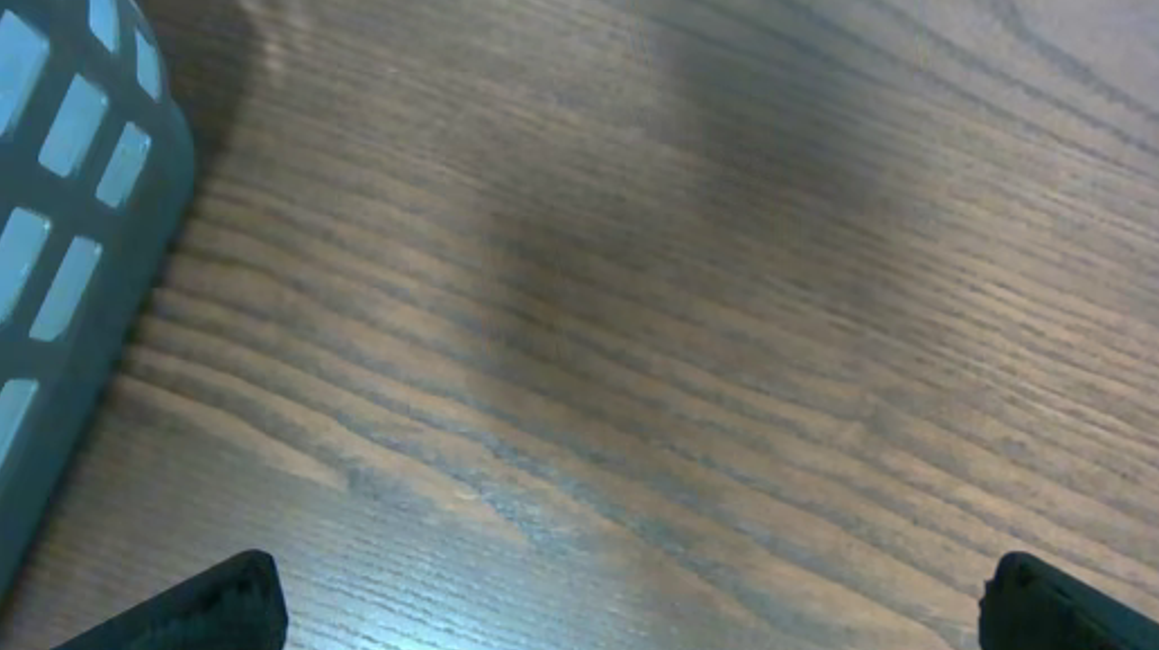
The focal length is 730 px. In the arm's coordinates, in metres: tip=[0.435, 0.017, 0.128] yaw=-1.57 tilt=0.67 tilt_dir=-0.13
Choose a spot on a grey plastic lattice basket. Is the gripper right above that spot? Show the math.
Grey plastic lattice basket: pixel (48, 138)
Spot straight below the gripper: (580, 528)
Gap right in the picture: about -0.120 m
Gap up in the picture: about 0.084 m
Picture right, in the arm's axes = (cos(yaw), sin(yaw)) = (cos(-1.57), sin(-1.57)) = (0.001, -1.000)
Picture up, in the arm's axes = (-sin(yaw), cos(yaw)) = (1.000, 0.001)
Move = gap right * picture right + gap up * picture up = -0.120 * (0.001, -1.000) + 0.084 * (1.000, 0.001) = (0.084, 0.120) m
New position = tip + move = (0.435, 0.017) + (0.084, 0.120) = (0.519, 0.137) m
Length of the move = sqrt(0.084^2 + 0.120^2) = 0.146 m
Lined up (within 0.02 m)? 0.146 >= 0.02, so no
